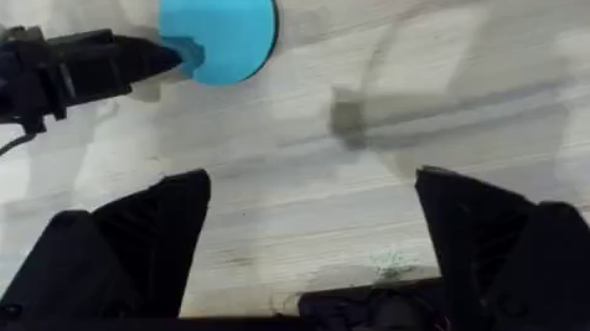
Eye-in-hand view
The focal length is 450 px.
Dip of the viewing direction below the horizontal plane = 71 degrees
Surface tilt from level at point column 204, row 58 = 2 degrees
